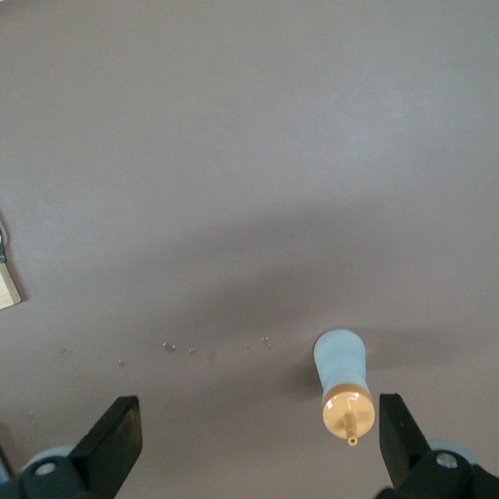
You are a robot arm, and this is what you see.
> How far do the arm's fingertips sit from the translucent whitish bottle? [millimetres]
Roughly 328 millimeters
